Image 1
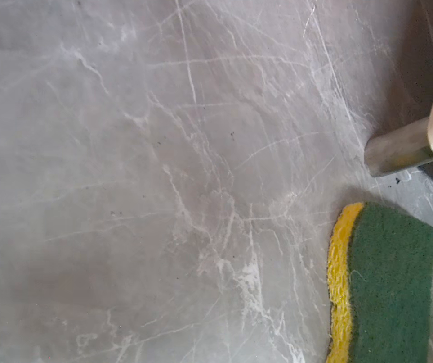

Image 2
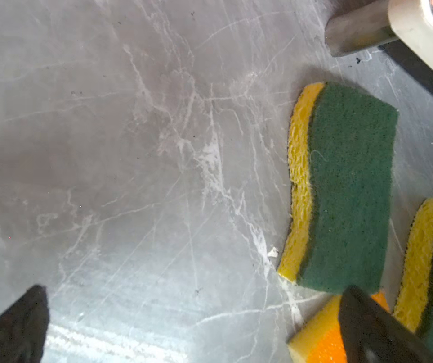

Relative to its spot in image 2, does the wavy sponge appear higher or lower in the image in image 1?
lower
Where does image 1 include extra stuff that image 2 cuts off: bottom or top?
top
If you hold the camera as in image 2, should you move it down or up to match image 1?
up
